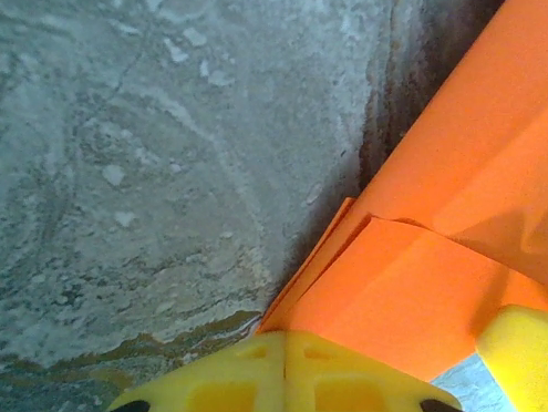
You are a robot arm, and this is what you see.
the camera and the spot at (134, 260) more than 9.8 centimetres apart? Nope.
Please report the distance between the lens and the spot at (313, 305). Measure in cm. 8.4
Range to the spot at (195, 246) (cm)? 6.8
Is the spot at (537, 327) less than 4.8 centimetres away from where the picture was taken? Nope.
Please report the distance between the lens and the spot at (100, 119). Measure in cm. 5.1
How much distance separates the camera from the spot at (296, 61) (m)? 0.062
